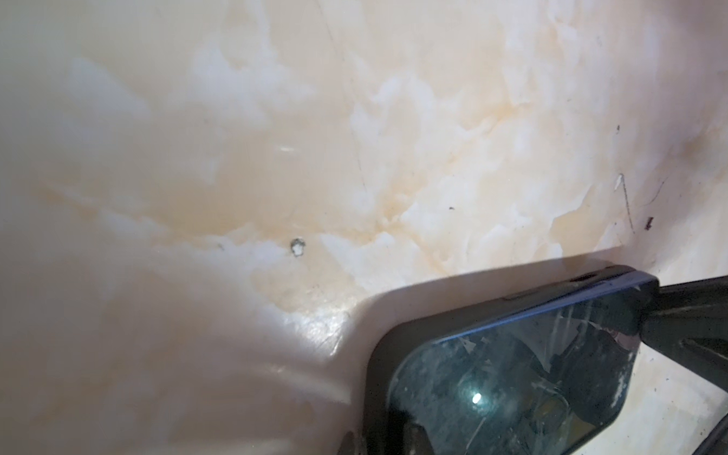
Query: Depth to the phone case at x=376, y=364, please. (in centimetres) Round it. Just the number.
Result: 9
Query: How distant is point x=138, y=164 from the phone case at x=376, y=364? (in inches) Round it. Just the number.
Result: 3
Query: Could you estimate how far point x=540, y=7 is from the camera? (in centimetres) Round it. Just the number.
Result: 11
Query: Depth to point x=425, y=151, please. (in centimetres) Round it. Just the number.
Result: 10
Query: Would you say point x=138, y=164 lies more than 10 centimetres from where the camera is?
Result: No.
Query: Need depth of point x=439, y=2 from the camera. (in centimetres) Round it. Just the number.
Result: 9
